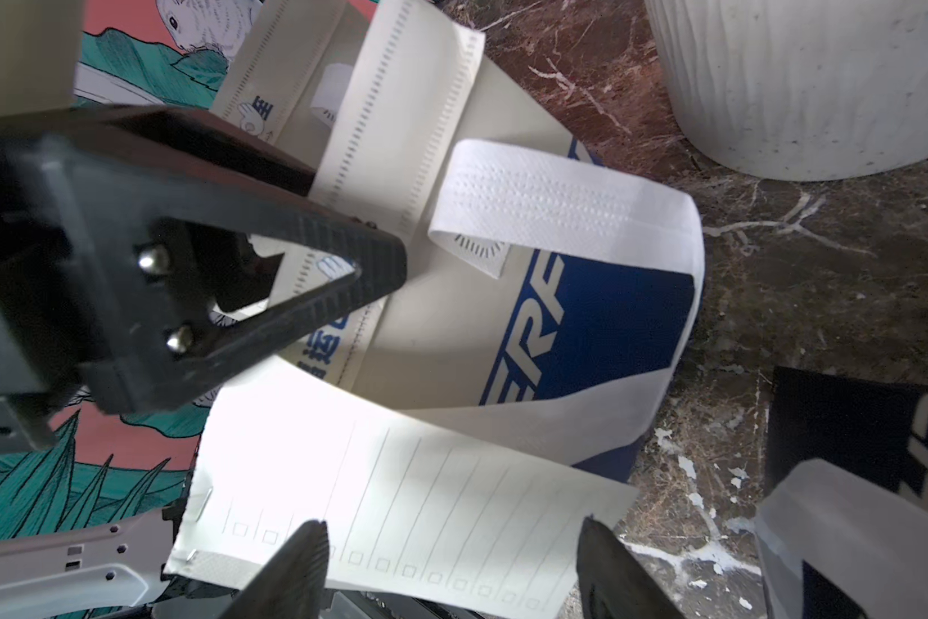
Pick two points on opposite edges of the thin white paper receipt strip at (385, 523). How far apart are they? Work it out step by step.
Physical span: about 14.3 cm
Opposite edges: (198, 455), (568, 590)
Apparent span = sqrt((568 - 198)^2 + (590 - 455)^2) = 394 px
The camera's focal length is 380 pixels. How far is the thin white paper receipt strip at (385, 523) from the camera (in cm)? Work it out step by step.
Distance = focal length * physical span / apparent span = 380 * 14.3 / 394 = 13.8 cm
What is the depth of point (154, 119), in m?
0.110
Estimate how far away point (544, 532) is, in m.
0.142
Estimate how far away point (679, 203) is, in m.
0.122
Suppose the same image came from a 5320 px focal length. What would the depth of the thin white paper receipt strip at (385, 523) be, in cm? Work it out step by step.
Distance = focal length * physical span / apparent span = 5320 * 14.3 / 394 = 193.1 cm
